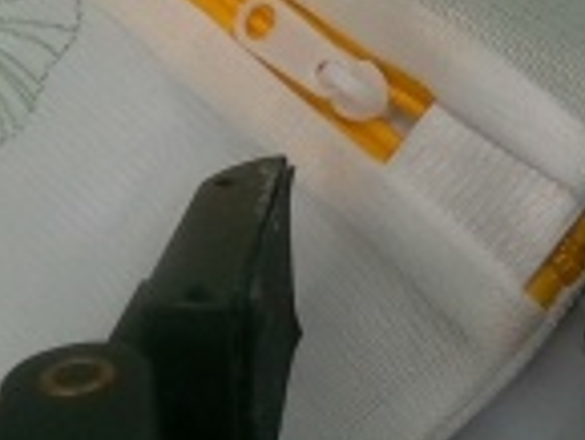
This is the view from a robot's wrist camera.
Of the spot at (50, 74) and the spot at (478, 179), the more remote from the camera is the spot at (50, 74).
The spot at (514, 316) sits 9 cm from the camera.
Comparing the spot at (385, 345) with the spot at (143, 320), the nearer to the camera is the spot at (143, 320).
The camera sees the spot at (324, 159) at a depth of 11 cm.
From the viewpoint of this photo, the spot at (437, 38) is 11 cm away.
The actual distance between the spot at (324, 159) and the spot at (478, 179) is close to 2 cm.
